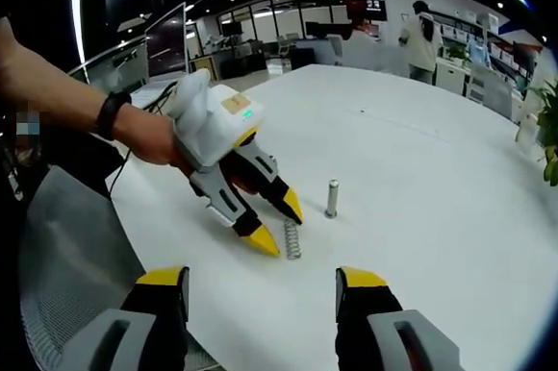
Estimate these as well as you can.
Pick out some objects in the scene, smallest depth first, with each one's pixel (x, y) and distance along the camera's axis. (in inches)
black wristband: [106, 118], 7.1 in
metal pin: [331, 210], 9.9 in
metal spring: [291, 228], 10.2 in
computer monitor: [166, 53], 21.0 in
gray mesh chair: [391, 59], 35.5 in
gray mesh chair: [336, 40], 71.0 in
computer monitor: [317, 30], 149.9 in
computer monitor: [232, 29], 153.8 in
gray mesh chair: [284, 46], 179.2 in

